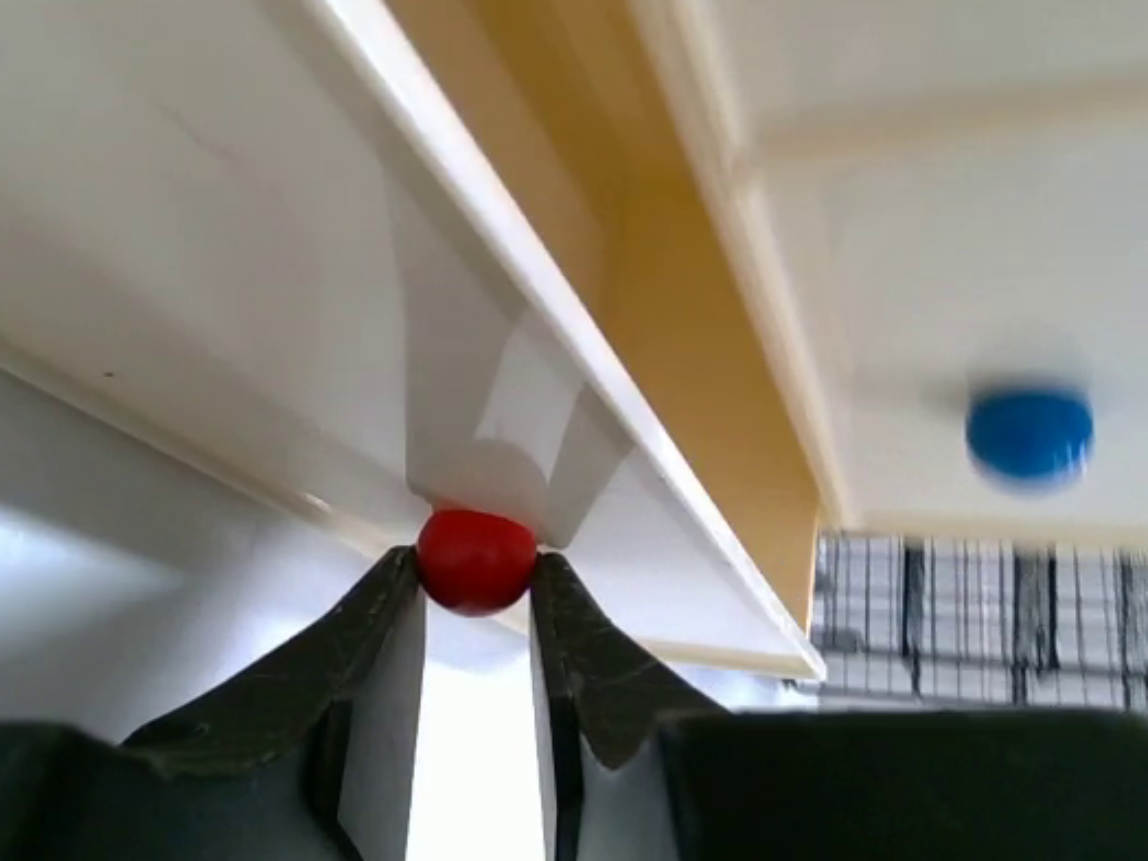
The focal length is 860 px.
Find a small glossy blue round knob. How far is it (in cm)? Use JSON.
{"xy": [1028, 432], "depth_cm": 14.4}
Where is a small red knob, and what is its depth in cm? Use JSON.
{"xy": [478, 557], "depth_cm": 13.2}
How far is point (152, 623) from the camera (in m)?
0.130
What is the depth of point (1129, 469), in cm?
17.3
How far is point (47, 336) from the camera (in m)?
0.099
